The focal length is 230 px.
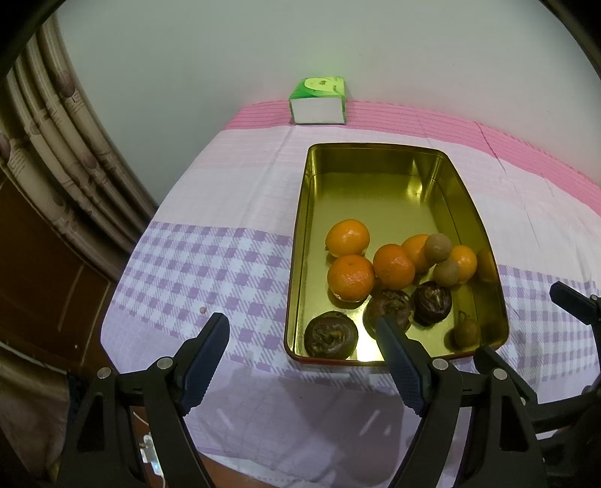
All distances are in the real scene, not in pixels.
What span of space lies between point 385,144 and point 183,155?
0.701 metres

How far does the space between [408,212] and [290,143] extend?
21.9 cm

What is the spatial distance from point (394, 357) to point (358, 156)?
0.241m

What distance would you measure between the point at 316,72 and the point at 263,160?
0.273 m

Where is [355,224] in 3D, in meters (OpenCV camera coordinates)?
(0.049, -0.026, 0.203)

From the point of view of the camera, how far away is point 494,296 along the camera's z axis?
0.469ft

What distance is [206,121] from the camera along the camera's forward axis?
1.787 feet

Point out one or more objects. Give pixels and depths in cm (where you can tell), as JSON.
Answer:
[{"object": "gold metal tin", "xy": [375, 160], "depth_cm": 26.3}, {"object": "curtain", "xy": [56, 151]}]

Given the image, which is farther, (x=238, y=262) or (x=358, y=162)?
(x=358, y=162)

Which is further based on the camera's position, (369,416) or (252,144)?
(252,144)

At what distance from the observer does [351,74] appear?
0.374 m

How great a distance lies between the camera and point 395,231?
0.232 meters

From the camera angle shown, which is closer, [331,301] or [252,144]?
[331,301]

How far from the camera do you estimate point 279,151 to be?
33.8 centimetres

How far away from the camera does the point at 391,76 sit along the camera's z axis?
35.1cm

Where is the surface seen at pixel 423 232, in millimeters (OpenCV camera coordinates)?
(135, -23, 227)

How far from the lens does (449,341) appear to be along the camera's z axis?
0.542ft

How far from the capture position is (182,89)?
17.71 inches
